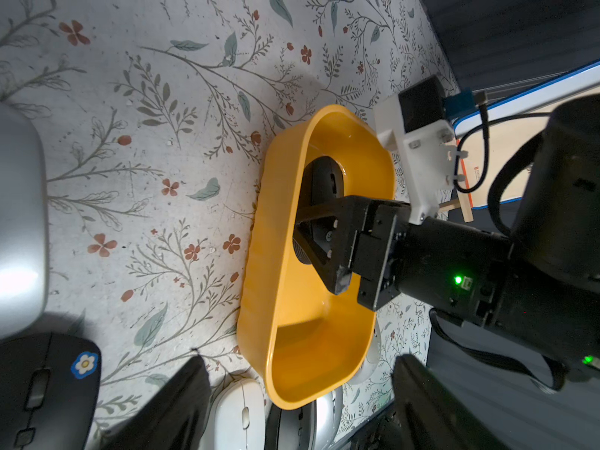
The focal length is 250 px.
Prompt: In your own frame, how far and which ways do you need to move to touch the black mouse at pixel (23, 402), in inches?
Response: Left by 5 in; down by 2 in; forward by 0 in.

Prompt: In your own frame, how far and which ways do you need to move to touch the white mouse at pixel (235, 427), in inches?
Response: Left by 2 in; down by 6 in; forward by 2 in.

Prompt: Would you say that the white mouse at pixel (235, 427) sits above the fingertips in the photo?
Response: No.

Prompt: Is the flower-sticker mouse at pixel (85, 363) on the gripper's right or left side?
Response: Left.

